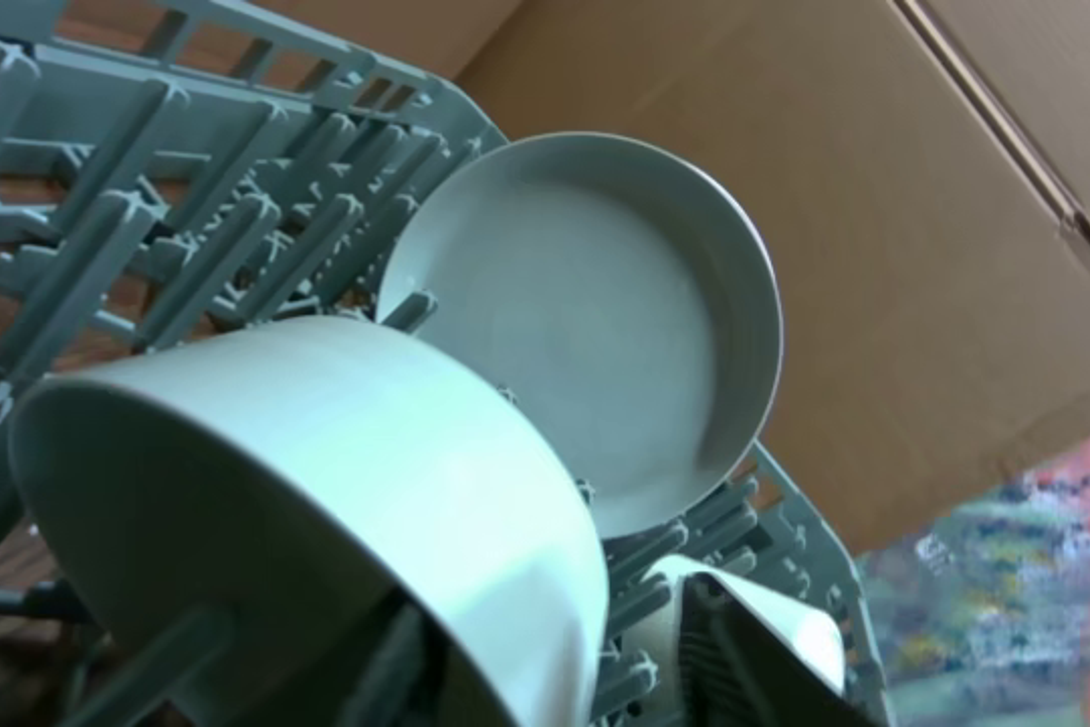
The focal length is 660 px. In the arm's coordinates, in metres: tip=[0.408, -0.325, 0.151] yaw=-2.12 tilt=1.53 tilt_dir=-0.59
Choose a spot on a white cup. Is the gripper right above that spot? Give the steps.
White cup: at (273, 471)
Where the gripper would land: (558, 596)
Error right in the picture ~ -0.043 m
Error up in the picture ~ -0.006 m (measured parallel to the ground, though from here the point appears above the landing spot)
Picture right, in the arm's axes = (cos(yaw), sin(yaw)) = (cos(-2.12), sin(-2.12)) = (-0.522, -0.853)
Picture up, in the arm's axes = (-sin(yaw), cos(yaw)) = (0.853, -0.522)
Move = error right * picture right + error up * picture up = -0.043 * (-0.522, -0.853) + (-0.006) * (0.853, -0.522) = (0.017, 0.040) m
Goal = tip + move = (0.408, -0.325) + (0.017, 0.040) = (0.425, -0.285) m
Distance to move = sqrt(0.017**2 + 0.040**2) = 0.043 m
Lined up (within 0.02 m)? 0.043 >= 0.02, so no
